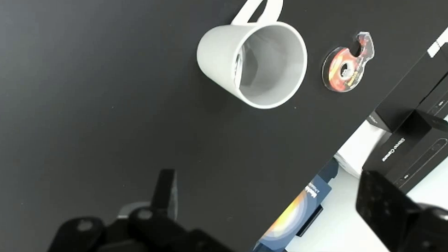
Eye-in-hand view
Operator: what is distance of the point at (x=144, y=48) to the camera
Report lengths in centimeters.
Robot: 41.2 cm
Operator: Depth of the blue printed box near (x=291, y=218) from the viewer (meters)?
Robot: 0.896 m
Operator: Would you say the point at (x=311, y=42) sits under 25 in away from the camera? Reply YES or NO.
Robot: YES
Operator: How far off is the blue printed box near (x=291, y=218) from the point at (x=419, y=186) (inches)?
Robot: 13.0 in
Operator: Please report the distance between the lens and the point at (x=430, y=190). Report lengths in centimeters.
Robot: 86.1 cm
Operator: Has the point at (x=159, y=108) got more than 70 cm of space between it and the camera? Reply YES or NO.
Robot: NO
